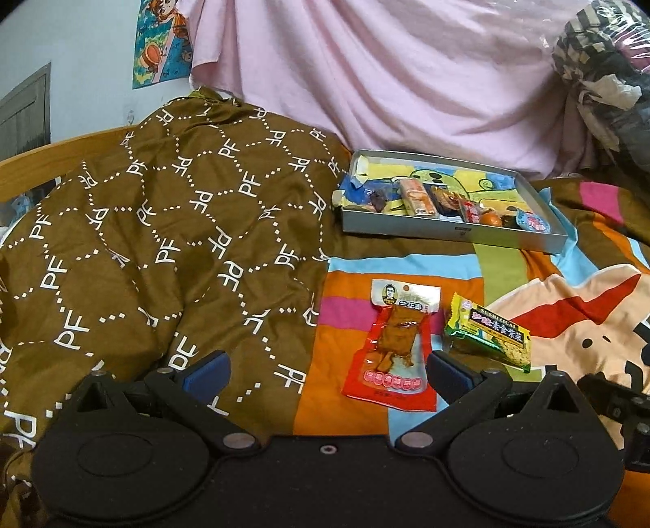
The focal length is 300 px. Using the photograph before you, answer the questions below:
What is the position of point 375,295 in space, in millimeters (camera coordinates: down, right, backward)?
(17, 53, -337)

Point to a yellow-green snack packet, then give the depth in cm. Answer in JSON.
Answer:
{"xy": [490, 331], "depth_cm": 27.7}

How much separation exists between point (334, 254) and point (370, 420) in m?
0.248

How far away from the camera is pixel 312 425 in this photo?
0.653 ft

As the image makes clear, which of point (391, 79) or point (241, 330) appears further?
point (391, 79)

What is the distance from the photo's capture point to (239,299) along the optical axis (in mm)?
290

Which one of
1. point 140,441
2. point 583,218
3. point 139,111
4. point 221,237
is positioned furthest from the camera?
point 139,111

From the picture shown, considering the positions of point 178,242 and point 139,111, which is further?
point 139,111

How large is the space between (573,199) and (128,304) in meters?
0.654

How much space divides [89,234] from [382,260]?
34.1 cm

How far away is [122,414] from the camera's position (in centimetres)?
5.8

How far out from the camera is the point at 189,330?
0.254m

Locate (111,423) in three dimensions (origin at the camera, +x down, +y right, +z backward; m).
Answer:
(0.034, -0.052, -0.052)

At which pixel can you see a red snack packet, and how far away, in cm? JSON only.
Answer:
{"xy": [396, 345], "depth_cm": 28.4}

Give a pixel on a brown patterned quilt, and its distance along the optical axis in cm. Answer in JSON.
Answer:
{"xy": [163, 244], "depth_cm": 29.2}

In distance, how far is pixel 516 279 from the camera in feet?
1.138

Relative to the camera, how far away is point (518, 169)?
528mm

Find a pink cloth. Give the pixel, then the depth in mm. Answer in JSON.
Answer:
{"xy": [386, 81], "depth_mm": 521}

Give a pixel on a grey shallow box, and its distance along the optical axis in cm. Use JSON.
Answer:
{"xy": [451, 232], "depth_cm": 38.8}

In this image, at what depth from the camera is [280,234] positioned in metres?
0.345

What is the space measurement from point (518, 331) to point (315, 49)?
0.588m

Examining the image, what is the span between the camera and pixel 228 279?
29.4cm
